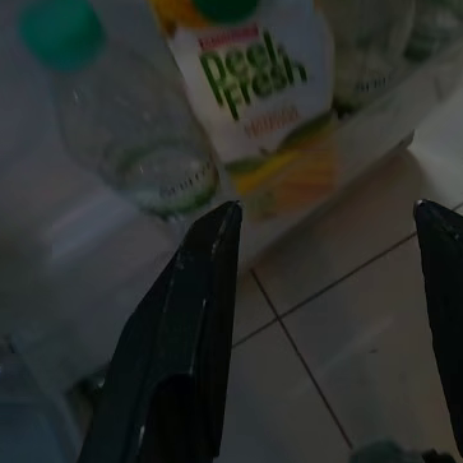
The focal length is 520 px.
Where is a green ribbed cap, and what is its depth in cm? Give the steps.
Location: (60, 26)
Endpoints: (32, 52), (94, 11)
Size in the image = sqrt((94 - 32)**2 + (52 - 11)**2) = 74 px
True size ~ 2.5 cm
Depth = focal length * true size / size in the image = 520 * 2.5 / 74 = 17.6 cm
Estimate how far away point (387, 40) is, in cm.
26.9
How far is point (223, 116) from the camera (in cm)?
22.8
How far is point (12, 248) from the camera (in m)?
0.301
